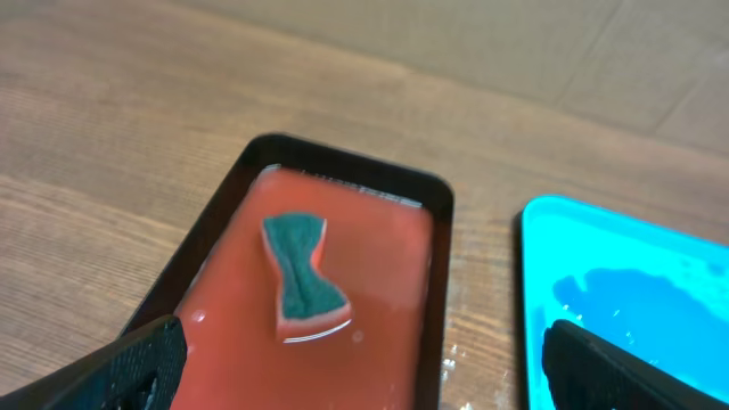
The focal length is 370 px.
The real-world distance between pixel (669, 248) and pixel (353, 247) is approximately 0.331 m.
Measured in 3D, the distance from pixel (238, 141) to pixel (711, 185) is 0.592 m.
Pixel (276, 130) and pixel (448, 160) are 0.195 m apart.
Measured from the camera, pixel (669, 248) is 0.379 m away.
